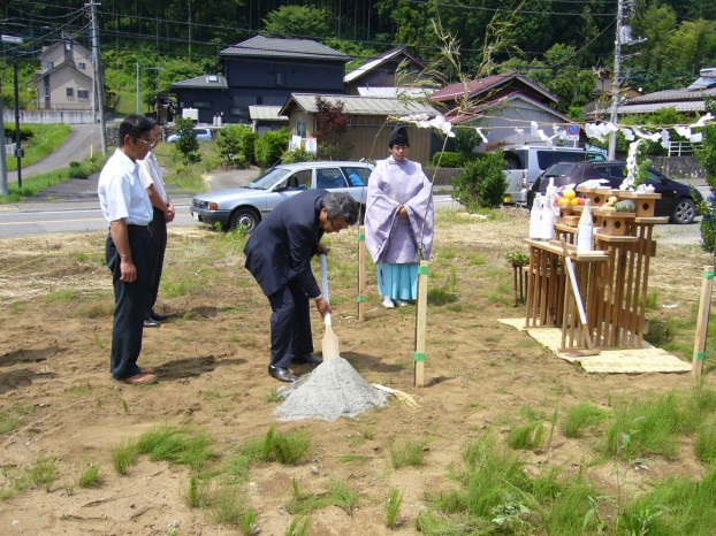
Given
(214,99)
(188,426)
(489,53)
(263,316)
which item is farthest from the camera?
(214,99)

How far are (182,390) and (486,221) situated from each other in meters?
11.0

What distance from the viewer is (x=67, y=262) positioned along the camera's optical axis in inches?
372

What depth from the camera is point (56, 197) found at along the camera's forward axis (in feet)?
73.8

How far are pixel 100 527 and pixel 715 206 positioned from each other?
10.0 meters

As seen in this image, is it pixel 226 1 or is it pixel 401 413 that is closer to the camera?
pixel 401 413

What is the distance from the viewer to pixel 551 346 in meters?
5.98

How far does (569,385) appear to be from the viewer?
199 inches

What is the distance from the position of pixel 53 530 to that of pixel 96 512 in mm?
199

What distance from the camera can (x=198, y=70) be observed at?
6297 cm

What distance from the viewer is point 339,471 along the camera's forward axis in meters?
3.59

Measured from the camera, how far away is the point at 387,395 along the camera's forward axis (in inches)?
182

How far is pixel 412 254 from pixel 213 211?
634 centimetres

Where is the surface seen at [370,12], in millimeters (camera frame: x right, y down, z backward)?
(1207, -25576, -69750)

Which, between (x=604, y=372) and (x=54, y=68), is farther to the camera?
(x=54, y=68)

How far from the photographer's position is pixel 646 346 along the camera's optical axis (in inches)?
239

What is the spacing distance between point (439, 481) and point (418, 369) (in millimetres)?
1414

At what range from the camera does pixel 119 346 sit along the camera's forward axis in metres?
4.88

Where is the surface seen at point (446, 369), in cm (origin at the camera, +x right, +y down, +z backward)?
(67, 78, -534)

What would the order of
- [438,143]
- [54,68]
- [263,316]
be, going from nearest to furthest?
[263,316] < [438,143] < [54,68]

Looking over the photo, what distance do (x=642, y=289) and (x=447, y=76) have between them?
249cm

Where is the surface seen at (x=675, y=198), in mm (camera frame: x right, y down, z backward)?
(7271, -1597, -16016)
